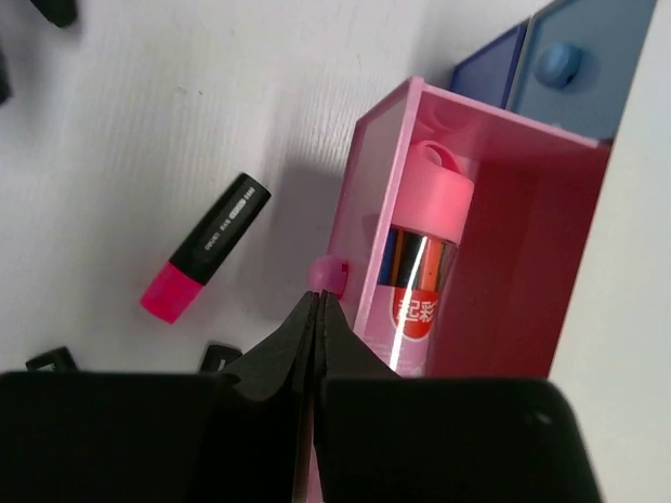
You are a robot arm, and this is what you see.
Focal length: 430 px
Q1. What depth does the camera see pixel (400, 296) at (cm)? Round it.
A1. 17 cm from the camera.

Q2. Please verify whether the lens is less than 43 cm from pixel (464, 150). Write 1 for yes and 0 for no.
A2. 1

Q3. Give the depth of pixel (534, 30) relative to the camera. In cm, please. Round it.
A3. The depth is 21 cm.

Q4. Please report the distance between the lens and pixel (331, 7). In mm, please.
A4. Its depth is about 277 mm.

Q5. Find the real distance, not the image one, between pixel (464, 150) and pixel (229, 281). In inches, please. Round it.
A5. I get 7 in.

